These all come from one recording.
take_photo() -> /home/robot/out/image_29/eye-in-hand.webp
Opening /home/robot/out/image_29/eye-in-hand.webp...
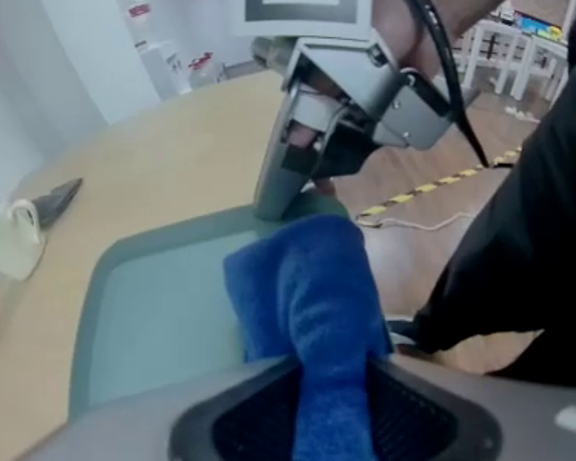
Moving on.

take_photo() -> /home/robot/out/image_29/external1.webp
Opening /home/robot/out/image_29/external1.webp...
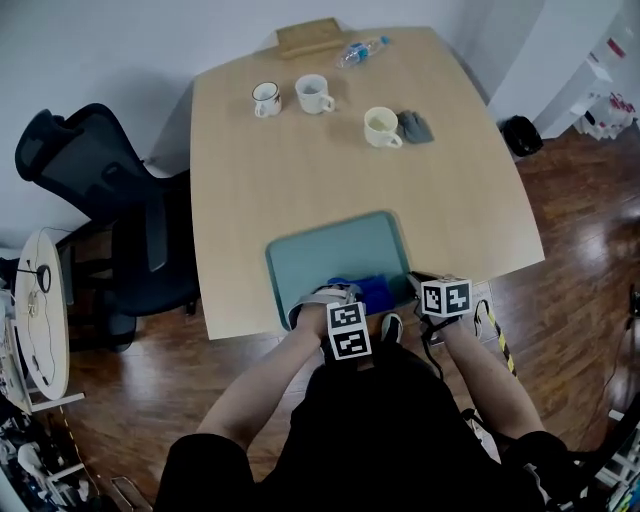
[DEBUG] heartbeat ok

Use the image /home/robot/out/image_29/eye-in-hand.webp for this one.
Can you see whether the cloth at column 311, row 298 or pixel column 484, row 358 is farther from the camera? pixel column 484, row 358
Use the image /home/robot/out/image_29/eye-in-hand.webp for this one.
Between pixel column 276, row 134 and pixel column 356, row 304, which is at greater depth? pixel column 276, row 134
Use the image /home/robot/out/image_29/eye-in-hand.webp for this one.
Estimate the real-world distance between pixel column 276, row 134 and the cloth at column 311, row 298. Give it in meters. 0.095
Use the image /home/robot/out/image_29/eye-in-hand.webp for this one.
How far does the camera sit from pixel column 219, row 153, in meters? 0.282
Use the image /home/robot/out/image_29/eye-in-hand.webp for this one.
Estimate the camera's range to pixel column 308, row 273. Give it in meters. 0.113
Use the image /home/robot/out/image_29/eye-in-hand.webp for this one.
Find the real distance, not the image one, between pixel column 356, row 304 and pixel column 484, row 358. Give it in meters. 0.932
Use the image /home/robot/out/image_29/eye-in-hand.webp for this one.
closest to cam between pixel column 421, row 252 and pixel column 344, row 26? pixel column 344, row 26
